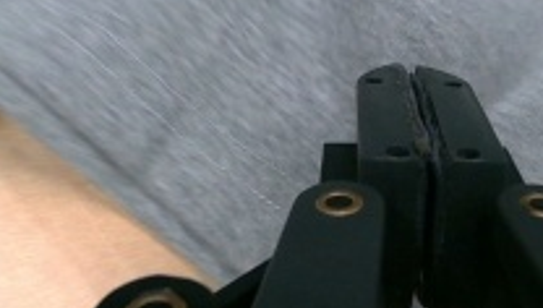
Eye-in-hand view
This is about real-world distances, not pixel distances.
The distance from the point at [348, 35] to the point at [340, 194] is 7.0 cm.
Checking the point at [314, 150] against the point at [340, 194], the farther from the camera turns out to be the point at [314, 150].
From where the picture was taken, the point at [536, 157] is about 11.6 cm away.
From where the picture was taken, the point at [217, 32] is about 14.0 cm away.
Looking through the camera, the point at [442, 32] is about 13.2 cm away.
